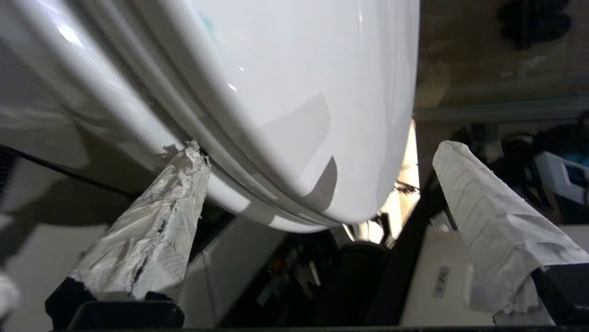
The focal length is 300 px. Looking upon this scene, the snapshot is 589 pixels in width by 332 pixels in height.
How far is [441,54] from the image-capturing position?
4.936ft

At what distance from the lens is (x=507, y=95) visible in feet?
3.406

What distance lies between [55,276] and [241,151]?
0.465 m

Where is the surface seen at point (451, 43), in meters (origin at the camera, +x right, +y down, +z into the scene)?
(0.776, -0.635, 1.474)

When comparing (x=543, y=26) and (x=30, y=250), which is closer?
(x=30, y=250)

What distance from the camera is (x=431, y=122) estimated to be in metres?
1.164

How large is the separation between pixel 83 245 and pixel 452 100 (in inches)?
47.31

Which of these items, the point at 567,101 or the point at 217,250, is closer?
the point at 217,250

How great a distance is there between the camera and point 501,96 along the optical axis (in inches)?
41.19

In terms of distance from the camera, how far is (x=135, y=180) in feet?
1.707

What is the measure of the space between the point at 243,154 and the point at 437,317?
26.0 cm

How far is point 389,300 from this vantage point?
320mm

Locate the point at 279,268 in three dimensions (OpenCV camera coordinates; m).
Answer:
(-0.025, 0.152, 0.468)

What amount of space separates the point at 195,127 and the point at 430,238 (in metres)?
0.340

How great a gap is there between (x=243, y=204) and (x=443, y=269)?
0.266 meters

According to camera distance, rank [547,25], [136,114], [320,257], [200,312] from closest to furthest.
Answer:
1. [136,114]
2. [200,312]
3. [320,257]
4. [547,25]

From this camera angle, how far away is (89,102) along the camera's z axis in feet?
0.342

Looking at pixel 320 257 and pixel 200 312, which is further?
pixel 320 257

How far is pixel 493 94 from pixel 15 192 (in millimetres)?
1306

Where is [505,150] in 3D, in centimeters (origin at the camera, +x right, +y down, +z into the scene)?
(36.7, -3.7, 51.8)

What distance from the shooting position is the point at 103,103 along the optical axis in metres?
0.105

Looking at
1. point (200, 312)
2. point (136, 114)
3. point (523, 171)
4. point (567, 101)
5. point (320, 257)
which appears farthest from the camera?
point (567, 101)

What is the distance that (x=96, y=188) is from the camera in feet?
1.542
